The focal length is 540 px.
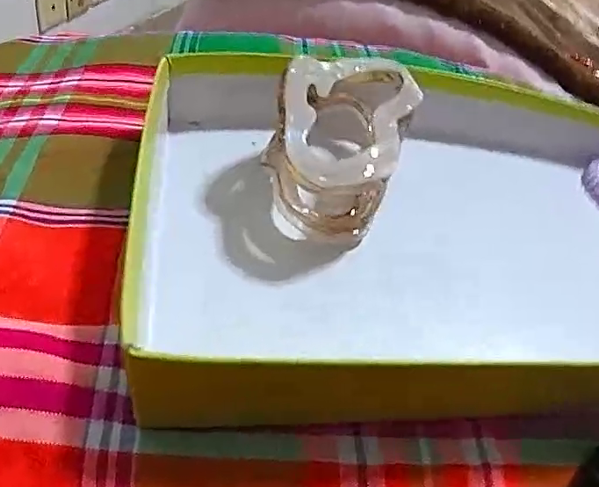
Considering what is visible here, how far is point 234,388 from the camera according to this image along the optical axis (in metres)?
0.115

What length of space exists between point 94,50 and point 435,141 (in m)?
0.185

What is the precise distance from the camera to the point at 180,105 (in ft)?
0.732

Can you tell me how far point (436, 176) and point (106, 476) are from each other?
0.172m

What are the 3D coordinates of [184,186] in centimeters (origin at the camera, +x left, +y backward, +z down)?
(4.2, -19.7, -2.2)

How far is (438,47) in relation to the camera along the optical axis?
426 millimetres

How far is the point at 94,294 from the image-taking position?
0.156m

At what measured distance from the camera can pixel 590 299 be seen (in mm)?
188

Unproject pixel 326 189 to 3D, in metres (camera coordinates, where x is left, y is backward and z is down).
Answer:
(-0.008, -0.159, -0.016)

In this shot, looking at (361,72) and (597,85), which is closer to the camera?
(361,72)

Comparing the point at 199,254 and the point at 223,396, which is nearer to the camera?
the point at 223,396

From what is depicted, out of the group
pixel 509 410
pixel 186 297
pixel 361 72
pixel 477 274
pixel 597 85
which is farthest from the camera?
pixel 597 85

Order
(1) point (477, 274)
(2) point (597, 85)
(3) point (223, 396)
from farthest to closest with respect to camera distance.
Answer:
(2) point (597, 85), (1) point (477, 274), (3) point (223, 396)

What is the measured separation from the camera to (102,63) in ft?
0.857

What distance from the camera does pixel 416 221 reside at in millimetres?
200

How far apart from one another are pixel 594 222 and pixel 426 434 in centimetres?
15.0

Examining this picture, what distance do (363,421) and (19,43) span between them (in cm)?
29.0

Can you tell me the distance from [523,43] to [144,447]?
45.6cm

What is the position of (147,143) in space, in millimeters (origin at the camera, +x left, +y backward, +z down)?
(47, -164, -33)

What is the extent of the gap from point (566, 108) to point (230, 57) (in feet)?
0.532

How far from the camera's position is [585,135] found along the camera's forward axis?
0.833ft

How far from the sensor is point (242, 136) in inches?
8.87

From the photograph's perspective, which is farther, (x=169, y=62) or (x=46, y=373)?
(x=169, y=62)
